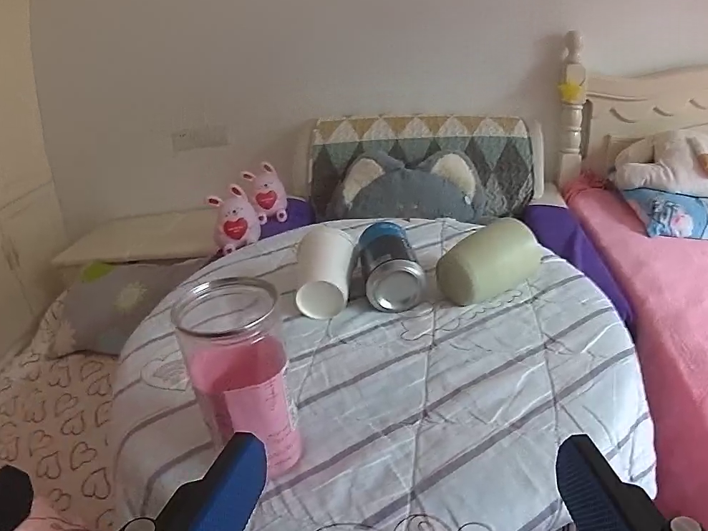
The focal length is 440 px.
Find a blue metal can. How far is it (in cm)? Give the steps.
Location: (395, 278)
Opposite edges: (361, 272), (417, 261)
Apparent span = sqrt((417 - 361)^2 + (272 - 261)^2) = 57 px
Actual span ≈ 5.9 cm
Depth = focal length * actual span / apparent span = 440 * 5.9 / 57 = 45.5 cm
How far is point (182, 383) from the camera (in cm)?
37.4
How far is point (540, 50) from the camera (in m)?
1.15
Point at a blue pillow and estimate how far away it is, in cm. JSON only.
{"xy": [666, 214], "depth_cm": 100.8}
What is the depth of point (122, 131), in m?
1.42
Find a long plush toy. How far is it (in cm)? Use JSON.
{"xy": [689, 162], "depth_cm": 103.3}
